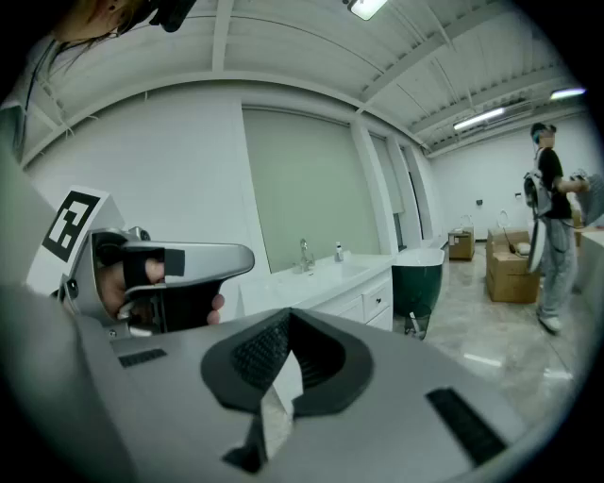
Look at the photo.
Input: Find the distance between point column 407, row 256 and the camera.
Output: 5.5 ft
Input: Could you estimate how far point column 374, row 141 is from the camera?
Output: 6.5 ft
Input: Please tell me the depth of point column 377, row 236 as seen from the camera.
Output: 5.9 ft
Input: For this image, determine the depth of point column 300, row 251.
Output: 4.2 ft
Input: What's the depth to point column 232, row 294?
Output: 2.9 ft
Input: Give the depth of point column 367, row 169 relative to the camera.
Output: 5.6 ft
Input: how far is it point column 300, row 251 to point column 351, row 262
Output: 1.5 ft
